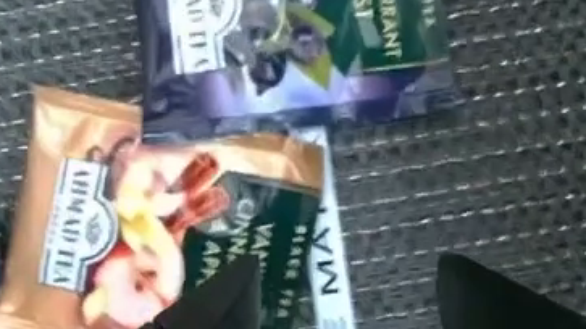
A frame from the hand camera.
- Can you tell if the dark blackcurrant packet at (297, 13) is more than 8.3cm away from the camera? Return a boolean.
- true
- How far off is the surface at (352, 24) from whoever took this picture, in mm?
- It's roughly 130mm from the lens.
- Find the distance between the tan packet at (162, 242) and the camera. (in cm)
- Depth: 13.1cm.
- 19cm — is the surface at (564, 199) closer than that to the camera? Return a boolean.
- true
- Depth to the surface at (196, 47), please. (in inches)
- Its depth is about 5.2in.
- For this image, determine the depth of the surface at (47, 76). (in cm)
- Somewhere near 14.0cm.
